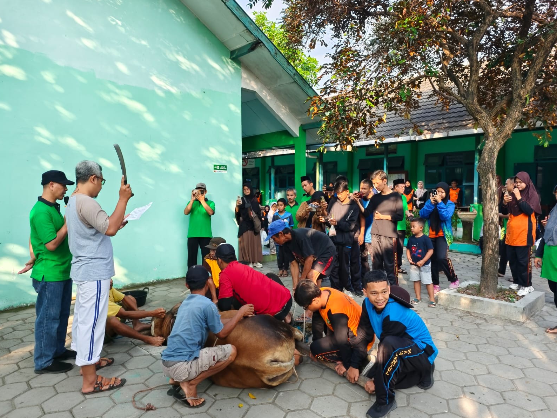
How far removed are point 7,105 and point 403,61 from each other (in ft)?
17.9

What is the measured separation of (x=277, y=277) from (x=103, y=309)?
6.67 feet

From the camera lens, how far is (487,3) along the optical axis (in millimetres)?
4976

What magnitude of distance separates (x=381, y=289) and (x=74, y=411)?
103 inches

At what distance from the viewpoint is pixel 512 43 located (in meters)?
5.70

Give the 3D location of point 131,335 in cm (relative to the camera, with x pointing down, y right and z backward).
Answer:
(137, -159, -379)

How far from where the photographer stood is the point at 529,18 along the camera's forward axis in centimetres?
533

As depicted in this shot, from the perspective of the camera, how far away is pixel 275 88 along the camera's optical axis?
7.86 m

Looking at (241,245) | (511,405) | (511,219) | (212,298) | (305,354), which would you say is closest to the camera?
(511,405)

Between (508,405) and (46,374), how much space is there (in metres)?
4.02

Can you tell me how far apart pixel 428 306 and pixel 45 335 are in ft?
15.7

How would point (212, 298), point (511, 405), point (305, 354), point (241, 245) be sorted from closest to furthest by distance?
point (511, 405) < point (305, 354) < point (212, 298) < point (241, 245)

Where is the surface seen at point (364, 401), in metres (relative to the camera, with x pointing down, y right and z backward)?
(1.57, 0.70, -2.87)

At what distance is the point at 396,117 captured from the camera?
11696 mm

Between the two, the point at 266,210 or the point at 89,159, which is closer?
the point at 89,159

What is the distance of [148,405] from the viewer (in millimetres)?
2780

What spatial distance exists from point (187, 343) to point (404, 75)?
4.99 m

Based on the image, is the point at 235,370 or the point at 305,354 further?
the point at 305,354

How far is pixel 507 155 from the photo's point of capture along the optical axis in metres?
10.4

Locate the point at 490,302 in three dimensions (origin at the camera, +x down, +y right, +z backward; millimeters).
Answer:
(1269, 2869, -4763)

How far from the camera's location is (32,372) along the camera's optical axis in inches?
131

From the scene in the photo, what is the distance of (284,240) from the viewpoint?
4324mm

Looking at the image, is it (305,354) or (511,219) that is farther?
(511,219)
